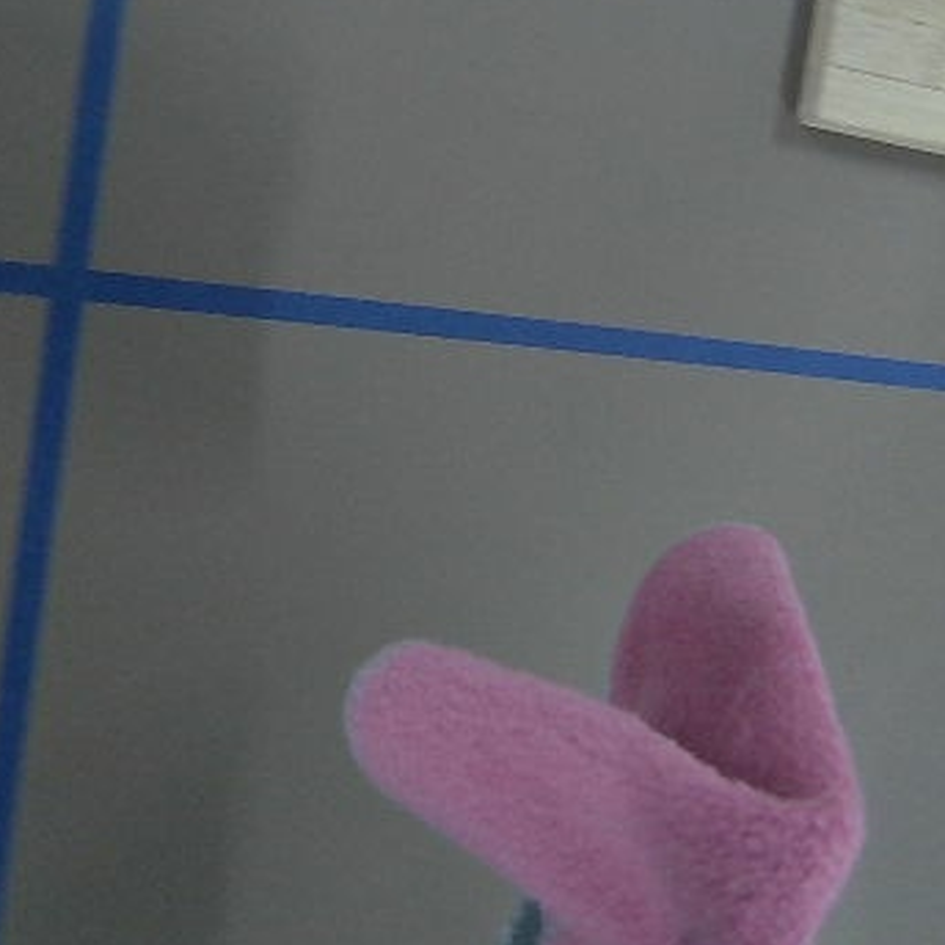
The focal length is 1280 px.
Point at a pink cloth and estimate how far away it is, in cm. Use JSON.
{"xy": [684, 816], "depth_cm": 16.0}
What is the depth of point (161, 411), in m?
0.412
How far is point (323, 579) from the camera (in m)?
0.431
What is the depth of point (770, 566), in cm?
20.3
